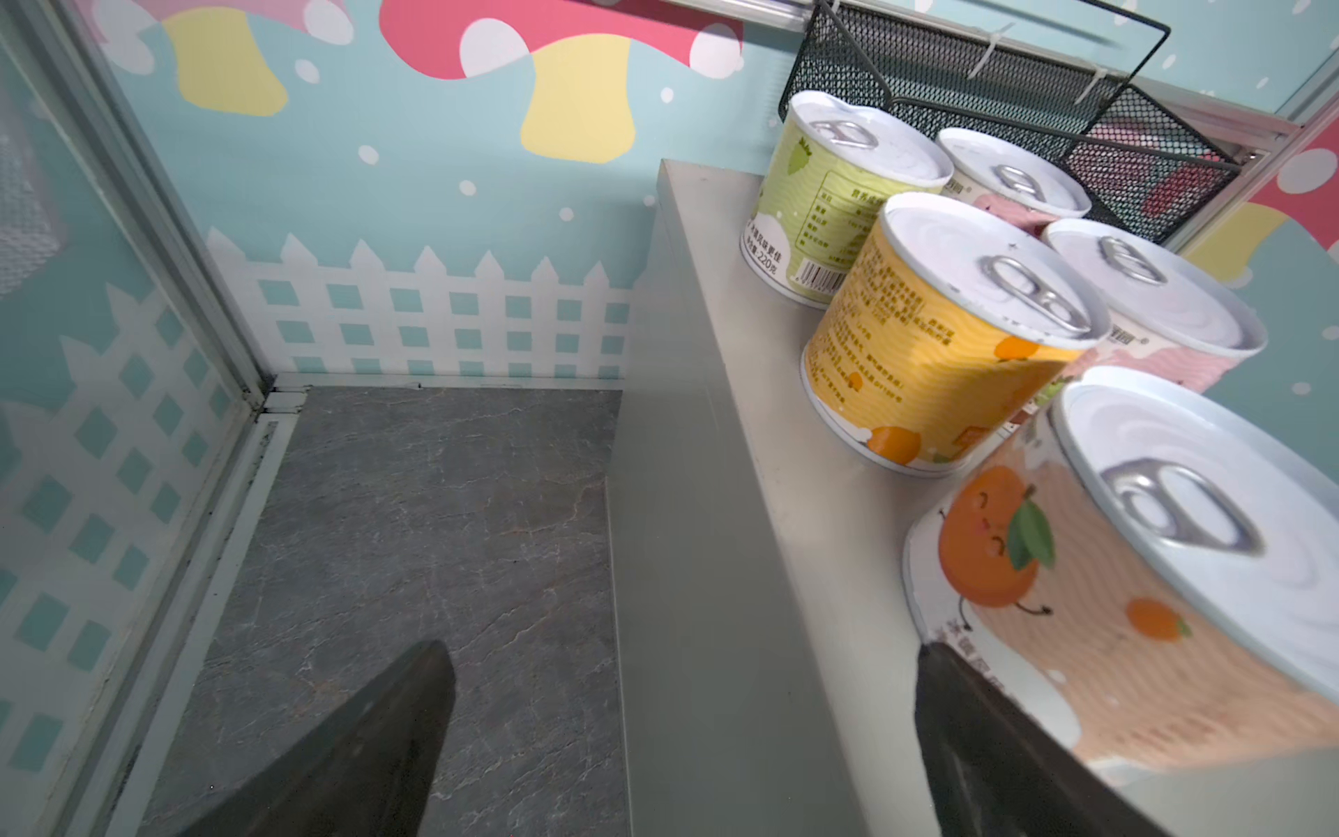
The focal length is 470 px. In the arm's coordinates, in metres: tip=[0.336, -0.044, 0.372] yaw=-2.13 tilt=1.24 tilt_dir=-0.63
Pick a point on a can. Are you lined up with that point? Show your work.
Can: pixel (853, 155)
Spot straight below the gripper: (570, 828)
Gap right in the image ≈ 0.060 m
Gap up in the image ≈ 0.160 m
Image right, in the arm's axes = (cos(yaw), sin(yaw)) = (cos(-2.13), sin(-2.13)) = (-0.531, -0.848)
Image up, in the arm's axes = (-sin(yaw), cos(yaw)) = (0.848, -0.531)
Move = gap right × image right + gap up × image up = 0.060 × (-0.531, -0.848) + 0.160 × (0.848, -0.531) = (0.104, -0.136) m
Target = tip + move = (0.336, -0.044) + (0.104, -0.136) = (0.440, -0.180) m
Distance to move = √(0.104² + (-0.136)²) = 0.171 m
Lined up (within 0.02 m)? 0.171 ≥ 0.02, so no
